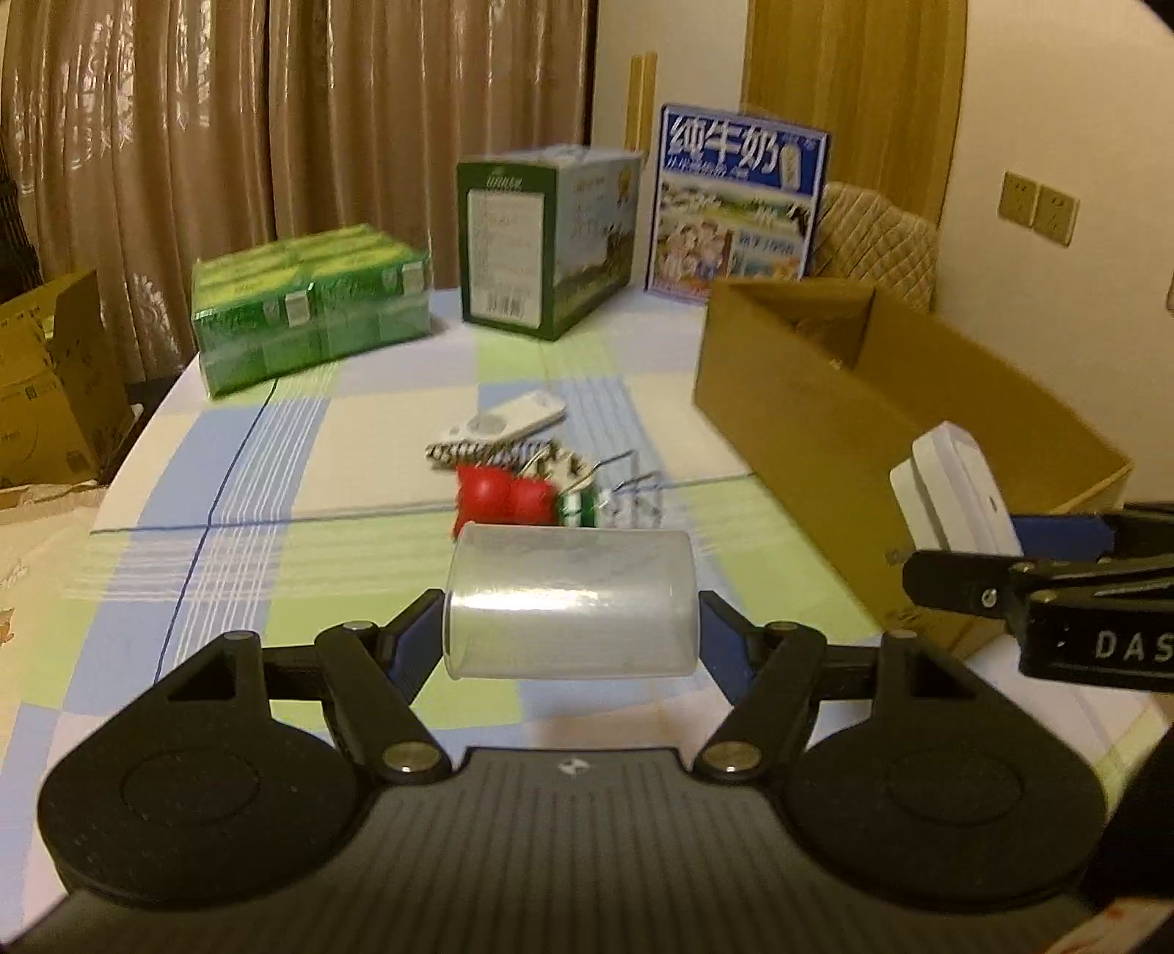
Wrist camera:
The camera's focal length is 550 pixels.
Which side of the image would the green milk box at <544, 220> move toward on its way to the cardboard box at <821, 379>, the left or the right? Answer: right
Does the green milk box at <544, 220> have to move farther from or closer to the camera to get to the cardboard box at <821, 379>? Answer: closer
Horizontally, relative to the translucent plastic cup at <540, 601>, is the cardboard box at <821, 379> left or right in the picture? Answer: right
